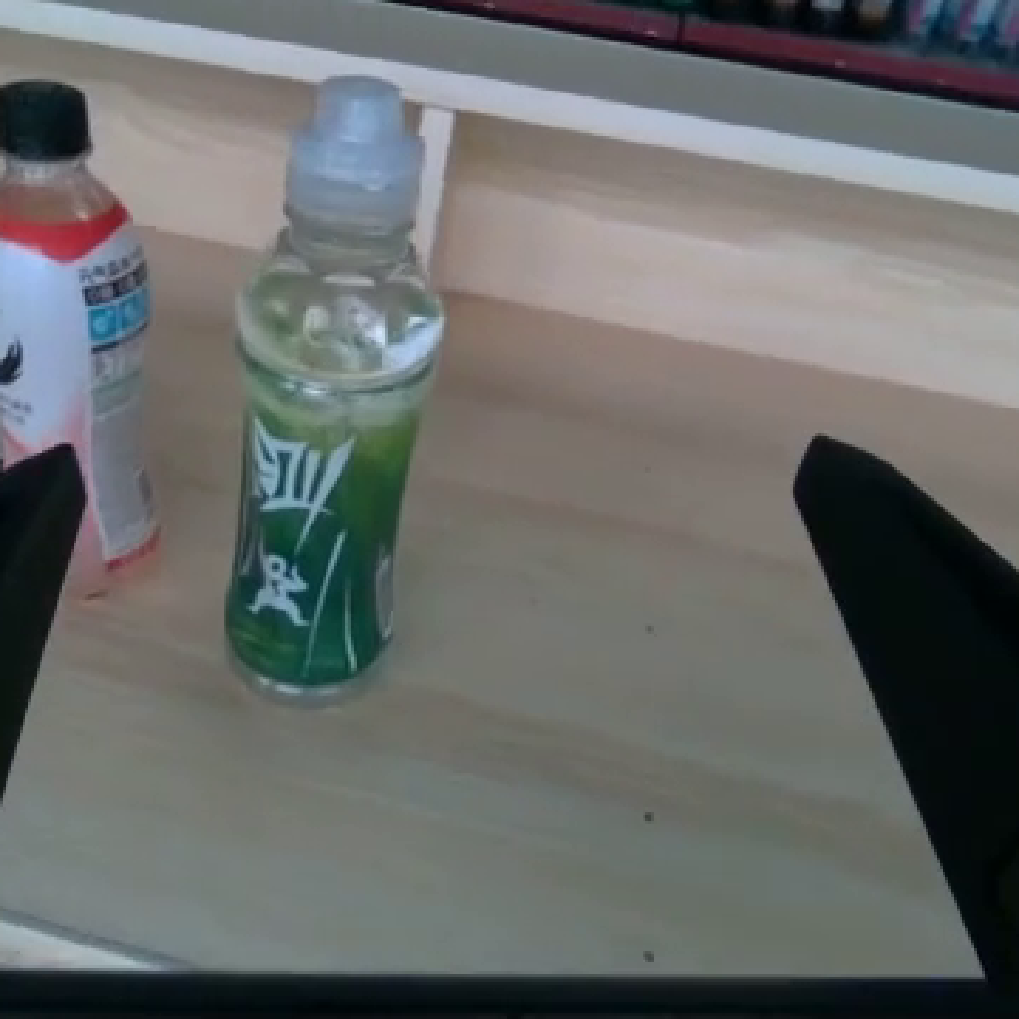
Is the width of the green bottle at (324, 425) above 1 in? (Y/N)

Y

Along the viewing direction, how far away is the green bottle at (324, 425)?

29.0 cm

